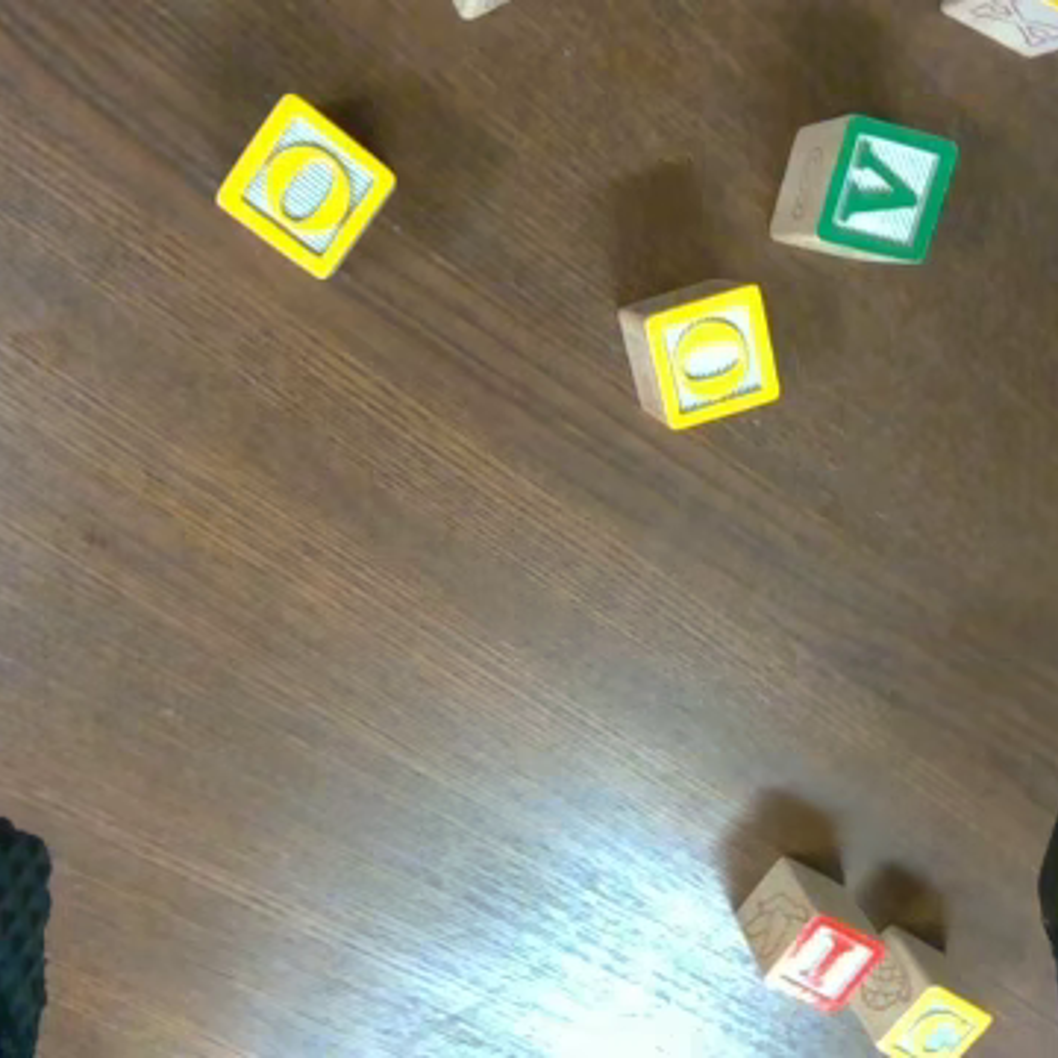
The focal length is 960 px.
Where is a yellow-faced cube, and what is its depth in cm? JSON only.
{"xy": [310, 186], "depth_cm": 21.8}
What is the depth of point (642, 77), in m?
0.249
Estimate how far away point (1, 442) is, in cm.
25.6
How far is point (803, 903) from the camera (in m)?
0.304
